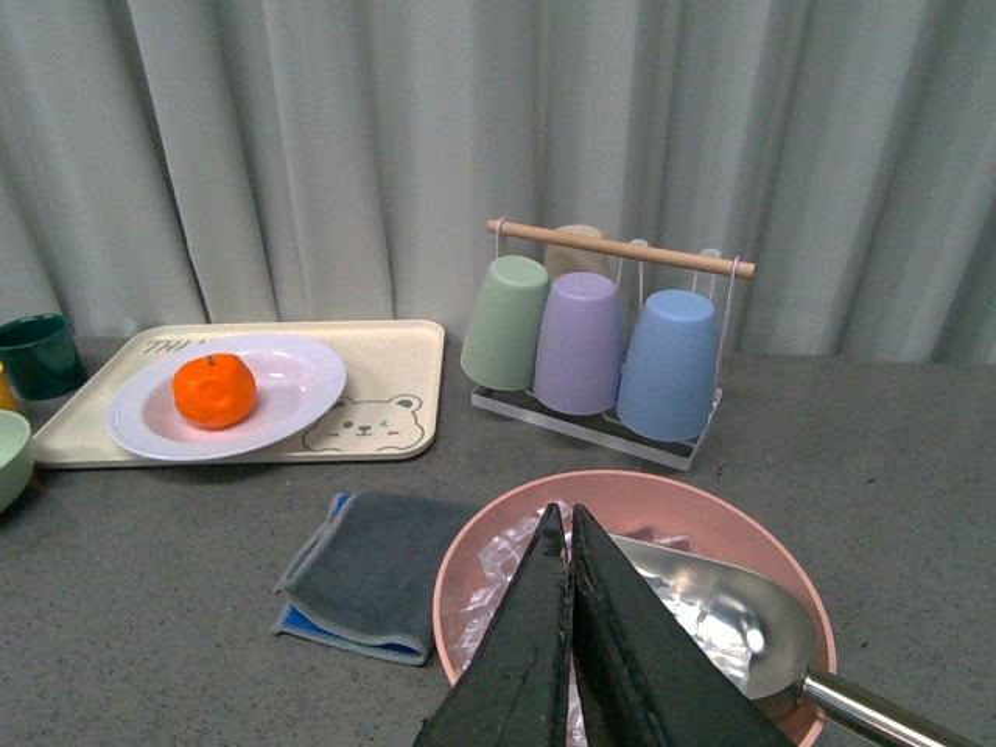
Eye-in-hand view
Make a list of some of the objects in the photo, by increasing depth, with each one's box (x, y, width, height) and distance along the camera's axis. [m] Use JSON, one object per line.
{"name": "metal scoop", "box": [612, 535, 364, 212], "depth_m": 0.300}
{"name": "clear ice cube", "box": [478, 535, 45, 49], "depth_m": 0.369}
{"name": "pink bowl", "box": [433, 470, 403, 275], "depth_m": 0.408}
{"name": "dark gray cloth", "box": [274, 492, 201, 173], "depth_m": 0.443}
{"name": "blue cup", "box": [616, 289, 103, 153], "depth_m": 0.495}
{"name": "purple cup", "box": [534, 272, 88, 144], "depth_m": 0.521}
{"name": "green cup", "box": [461, 255, 88, 136], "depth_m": 0.566}
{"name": "orange fruit", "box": [171, 353, 86, 77], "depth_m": 0.590}
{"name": "cup drying rack", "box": [472, 218, 283, 252], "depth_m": 0.596}
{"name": "beige bear tray", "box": [34, 321, 411, 147], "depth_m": 0.644}
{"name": "green cup", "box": [0, 314, 87, 86], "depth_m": 0.654}
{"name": "white plate", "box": [106, 335, 239, 127], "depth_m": 0.683}

